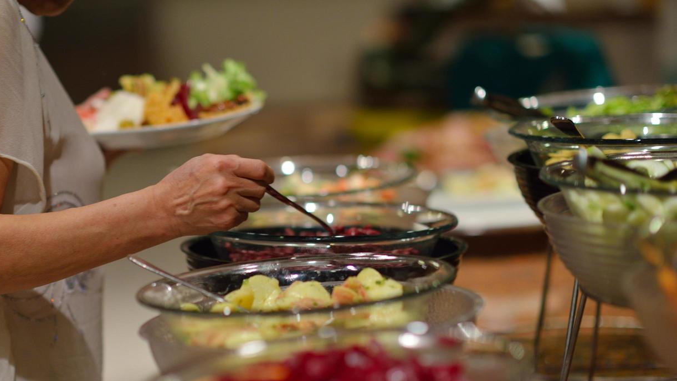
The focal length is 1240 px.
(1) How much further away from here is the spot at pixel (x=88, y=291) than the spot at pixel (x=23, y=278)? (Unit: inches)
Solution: 8 inches
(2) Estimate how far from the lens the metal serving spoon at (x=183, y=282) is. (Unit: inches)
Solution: 40 inches
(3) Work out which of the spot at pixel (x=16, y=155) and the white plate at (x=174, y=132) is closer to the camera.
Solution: the spot at pixel (x=16, y=155)
